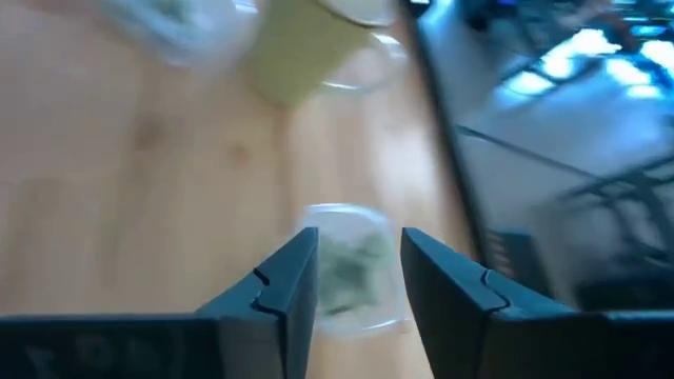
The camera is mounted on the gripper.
**Question:** Quick check: how far is point (302,203) from point (241,271)? In inches, please. Just the number.
**Answer:** 3.1

**Question:** Quick check: how far is point (565,232) from point (473,25)? In inches, please. Just the number.
**Answer:** 78.8

**Question:** Quick check: how far is point (226,333) from point (479,319)? In inches, please. Just the number.
**Answer:** 1.9

**Question:** Camera-to-point (479,319) range? In inches, please. Just the number.
**Answer:** 2.5

**Question:** Given point (432,125) and point (565,232), return the one farther from the camera.
**Answer:** point (565,232)

**Question:** is point (302,203) nearer to camera compared to point (473,25)
Reply YES or NO.
**Answer:** YES

**Question:** Quick one: depth of point (226,333)? In inches, please. Just the number.
**Answer:** 1.4

**Question:** For this image, determine the depth of point (241,271). In inches, please. Just the number.
**Answer:** 9.5

